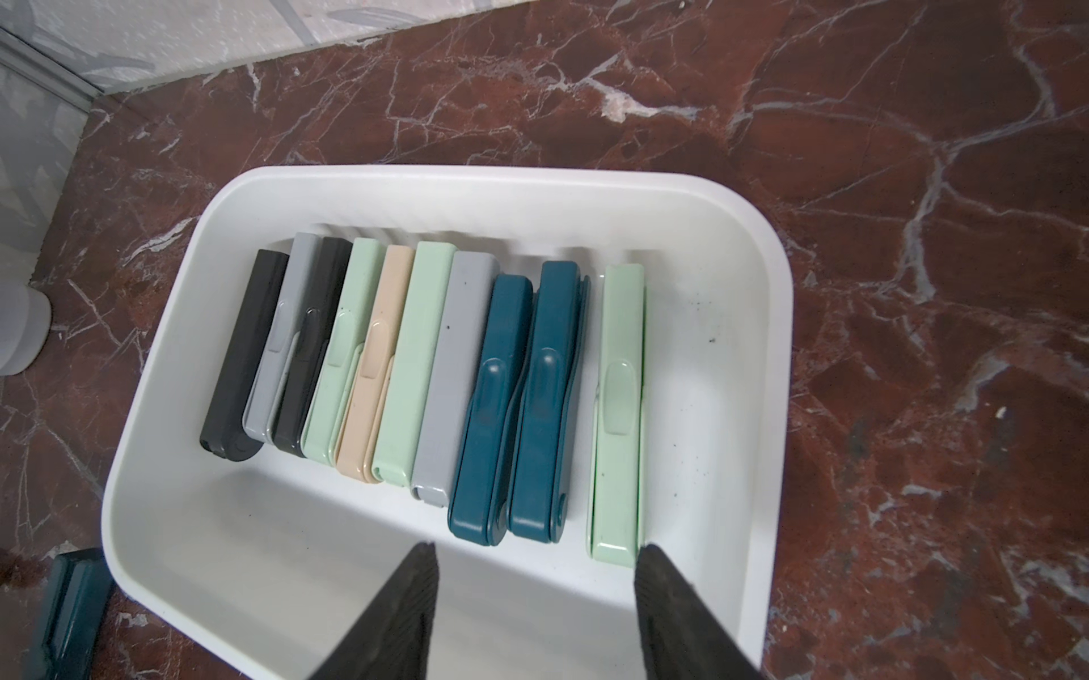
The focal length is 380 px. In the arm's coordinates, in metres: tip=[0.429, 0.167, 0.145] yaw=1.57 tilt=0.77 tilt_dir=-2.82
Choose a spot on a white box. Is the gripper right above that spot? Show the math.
White box: at (258, 548)
Where the gripper would land: (596, 506)
Offset right in the image ≈ -0.234 m
Offset up in the image ≈ -0.037 m
Image right, in the arm's axes = (cos(yaw), sin(yaw)) = (cos(1.57), sin(1.57)) = (0.001, 1.000)
Image up, in the arm's axes = (-sin(yaw), cos(yaw)) = (-1.000, 0.001)
Move = offset right * image right + offset up * image up = -0.234 * (0.001, 1.000) + (-0.037) * (-1.000, 0.001) = (0.037, -0.234) m
Goal = tip + move = (0.429, 0.167) + (0.037, -0.234) = (0.466, -0.067) m
Length of the move = sqrt(0.037^2 + (-0.234)^2) = 0.237 m
Lined up (within 0.02 m)? 0.237 >= 0.02, so no
